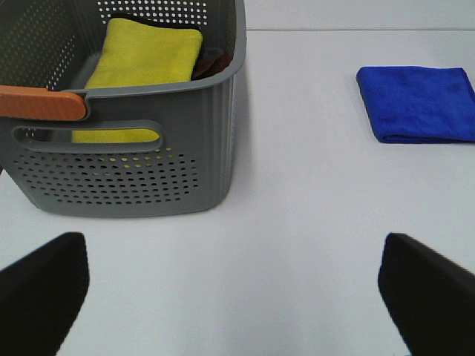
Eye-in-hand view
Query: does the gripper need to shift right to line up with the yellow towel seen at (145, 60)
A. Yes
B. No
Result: B
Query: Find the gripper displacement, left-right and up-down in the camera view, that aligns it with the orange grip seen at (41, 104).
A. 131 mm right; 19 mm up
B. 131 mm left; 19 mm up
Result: B
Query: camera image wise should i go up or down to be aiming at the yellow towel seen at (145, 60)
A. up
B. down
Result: A
